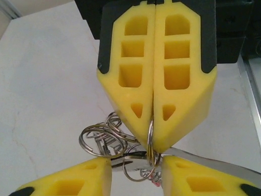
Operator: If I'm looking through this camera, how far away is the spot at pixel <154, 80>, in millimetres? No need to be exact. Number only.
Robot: 81
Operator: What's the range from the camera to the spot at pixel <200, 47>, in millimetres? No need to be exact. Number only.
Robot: 81
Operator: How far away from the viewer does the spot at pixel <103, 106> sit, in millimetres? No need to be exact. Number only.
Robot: 392
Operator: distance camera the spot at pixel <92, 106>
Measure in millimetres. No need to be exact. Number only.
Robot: 402
